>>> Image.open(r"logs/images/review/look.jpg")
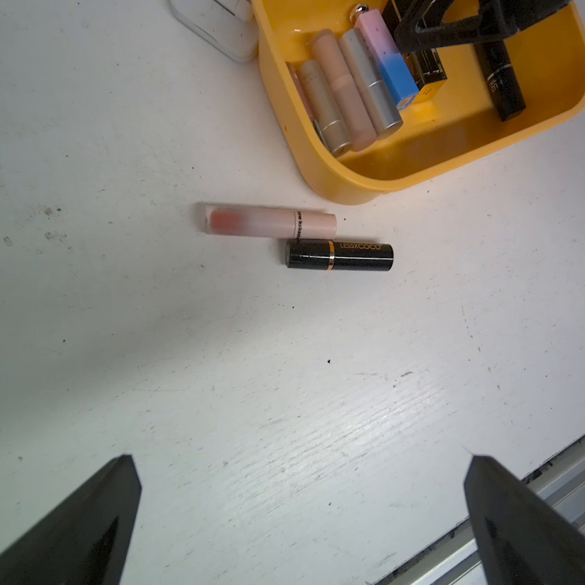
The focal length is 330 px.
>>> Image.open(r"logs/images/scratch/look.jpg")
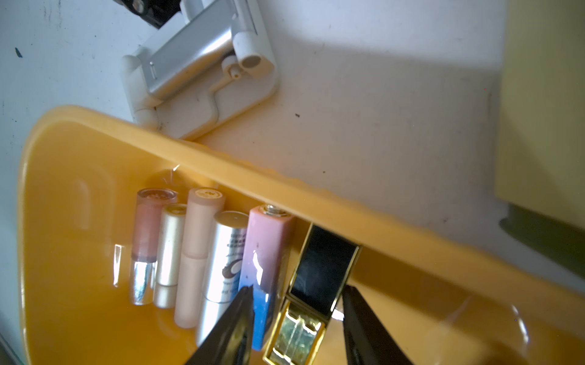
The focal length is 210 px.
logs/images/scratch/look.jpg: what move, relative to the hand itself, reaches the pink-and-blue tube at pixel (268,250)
1.3 centimetres left, 1.4 centimetres up, 1.4 centimetres forward
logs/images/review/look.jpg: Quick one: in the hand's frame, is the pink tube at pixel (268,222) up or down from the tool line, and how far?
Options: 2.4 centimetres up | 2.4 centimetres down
2.4 centimetres up
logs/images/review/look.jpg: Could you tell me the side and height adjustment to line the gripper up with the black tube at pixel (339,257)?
1.9 centimetres right, 0.2 centimetres up
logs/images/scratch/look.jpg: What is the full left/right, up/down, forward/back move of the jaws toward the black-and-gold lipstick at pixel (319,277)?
1.1 centimetres right, 0.9 centimetres up, 0.3 centimetres forward
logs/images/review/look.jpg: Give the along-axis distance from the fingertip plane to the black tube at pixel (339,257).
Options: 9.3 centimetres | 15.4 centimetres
15.4 centimetres
